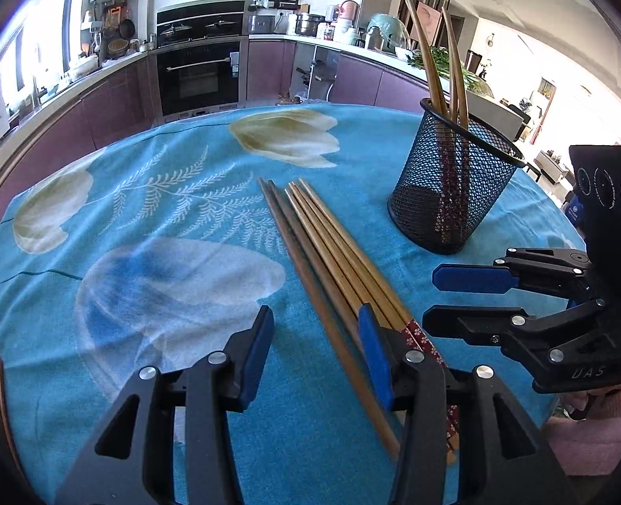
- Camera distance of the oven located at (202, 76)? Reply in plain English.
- The distance between the camera and the oven located at (202, 76) comes out to 159.2 cm.
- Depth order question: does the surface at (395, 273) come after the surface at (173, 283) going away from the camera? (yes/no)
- Yes
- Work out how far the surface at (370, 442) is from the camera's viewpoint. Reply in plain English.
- The camera depth at the surface at (370, 442) is 9.2 cm.
